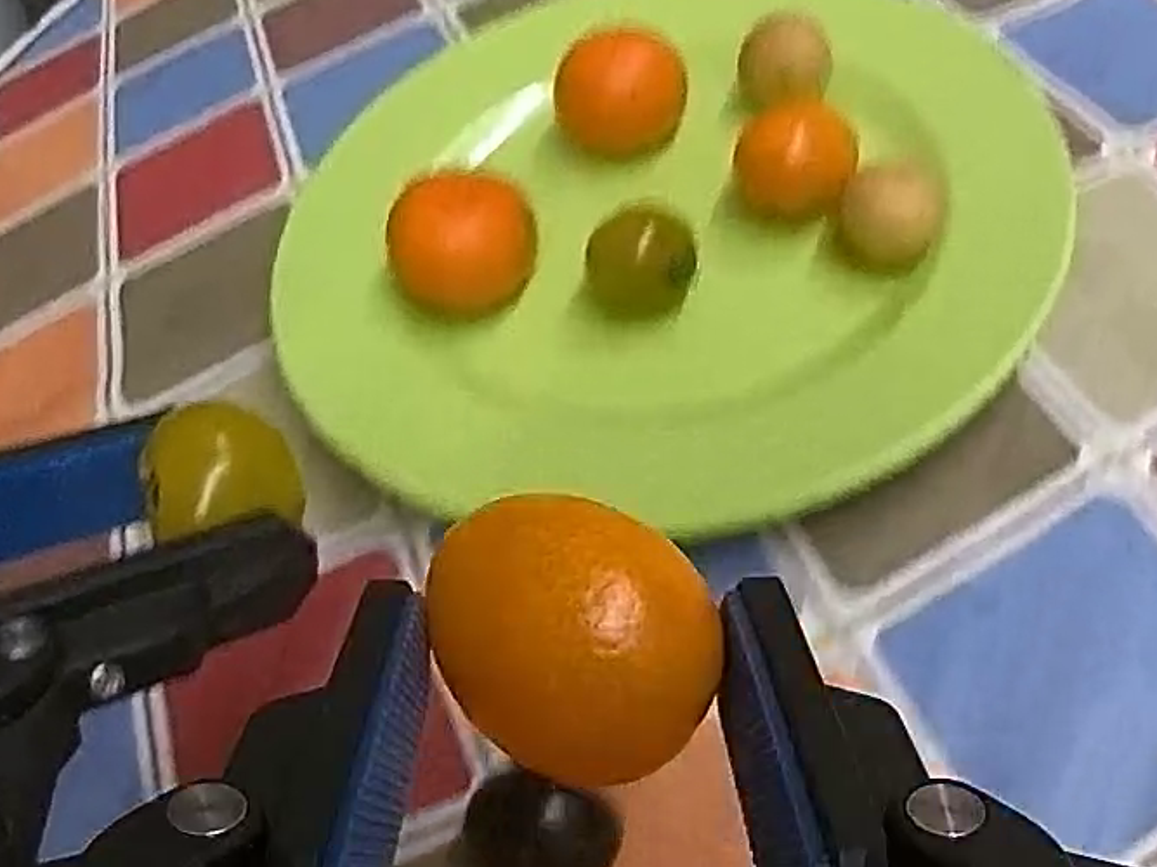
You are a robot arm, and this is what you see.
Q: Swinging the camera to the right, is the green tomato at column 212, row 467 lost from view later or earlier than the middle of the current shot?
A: earlier
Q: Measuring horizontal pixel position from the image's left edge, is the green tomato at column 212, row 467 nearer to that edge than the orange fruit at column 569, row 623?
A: yes
